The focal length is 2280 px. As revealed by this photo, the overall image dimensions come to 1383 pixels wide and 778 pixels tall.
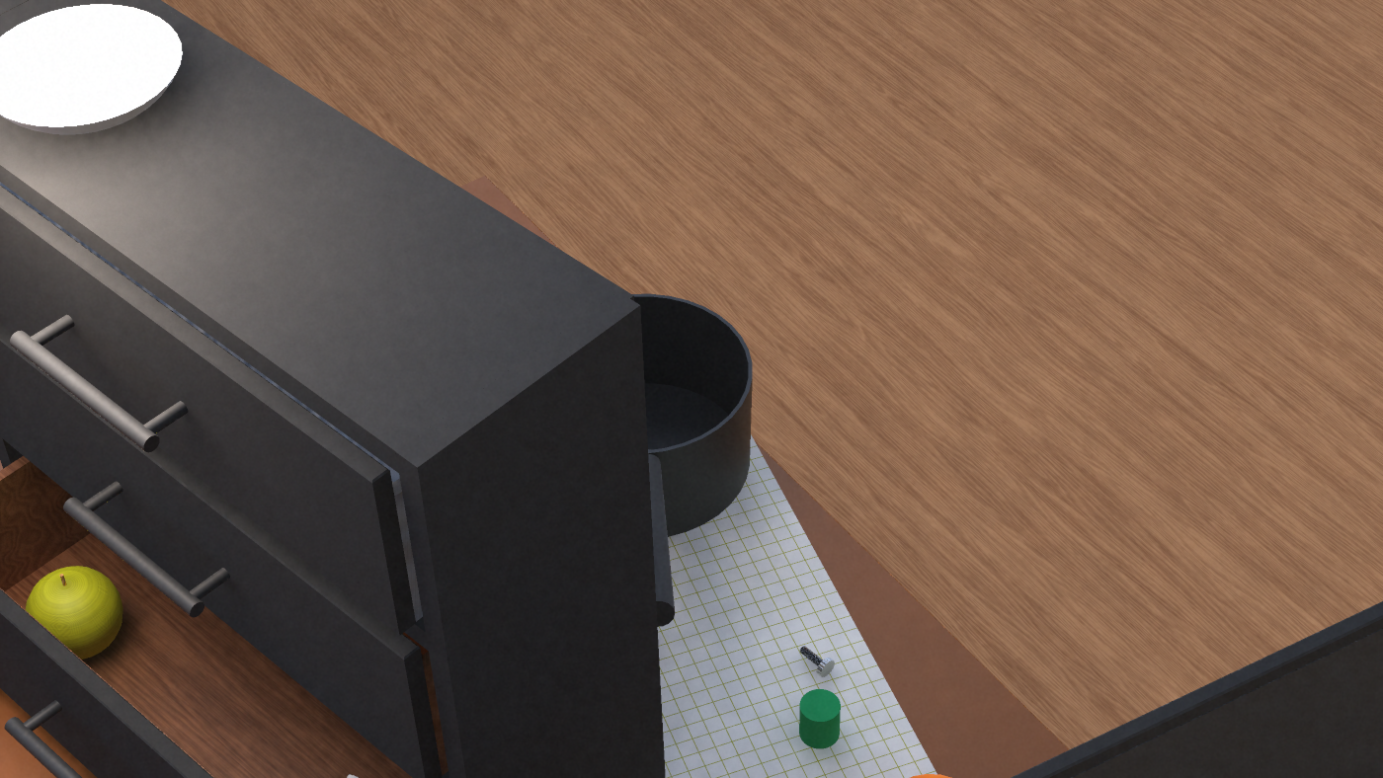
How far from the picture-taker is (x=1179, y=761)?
1.032 m

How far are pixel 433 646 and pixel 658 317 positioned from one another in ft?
1.831

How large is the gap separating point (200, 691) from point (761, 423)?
4.342 ft

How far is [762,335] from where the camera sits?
2933 mm

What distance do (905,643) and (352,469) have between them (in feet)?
1.898

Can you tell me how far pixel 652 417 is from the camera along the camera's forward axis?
1780mm

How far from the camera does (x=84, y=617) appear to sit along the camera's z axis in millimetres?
1563

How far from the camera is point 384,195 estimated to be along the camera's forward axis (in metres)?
1.288

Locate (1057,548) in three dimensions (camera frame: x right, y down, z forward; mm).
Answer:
(428, 186, 2663)

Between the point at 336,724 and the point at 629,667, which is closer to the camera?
the point at 629,667

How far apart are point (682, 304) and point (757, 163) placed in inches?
57.67

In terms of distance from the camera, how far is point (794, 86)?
10.840 feet

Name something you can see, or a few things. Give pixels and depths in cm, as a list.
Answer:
- cylinder (819, 719): 153.5 cm

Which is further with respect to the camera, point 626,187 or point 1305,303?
point 626,187

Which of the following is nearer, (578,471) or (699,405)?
(578,471)

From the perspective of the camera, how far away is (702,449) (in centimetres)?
164.4

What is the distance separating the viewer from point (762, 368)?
2889 mm

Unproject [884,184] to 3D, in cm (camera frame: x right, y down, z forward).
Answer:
(26.6, -28.3, 314.2)
